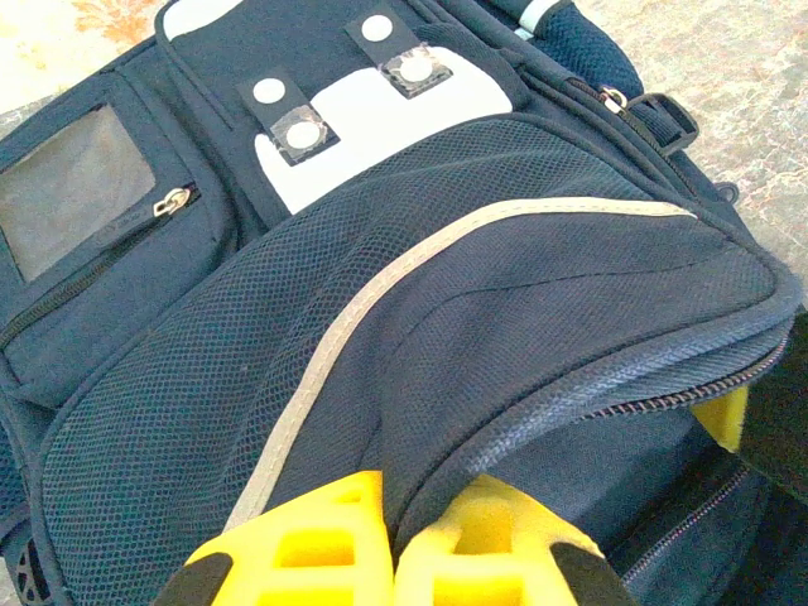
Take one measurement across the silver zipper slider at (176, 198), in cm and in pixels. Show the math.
Actual size ~ 1.9 cm
Opposite edges: (156, 216), (189, 188)
Apparent size = sqrt((189 - 156)**2 + (216 - 188)**2) = 43 px
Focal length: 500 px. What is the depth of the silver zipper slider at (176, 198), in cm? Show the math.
Depth = focal length * actual size / apparent size = 500 * 1.9 / 43 = 22.1 cm
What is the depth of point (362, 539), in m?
0.07
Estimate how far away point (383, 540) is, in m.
0.06
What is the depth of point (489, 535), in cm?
7.1
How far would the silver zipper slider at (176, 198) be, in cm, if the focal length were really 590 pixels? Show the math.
Depth = focal length * actual size / apparent size = 590 * 1.9 / 43 = 26.1 cm
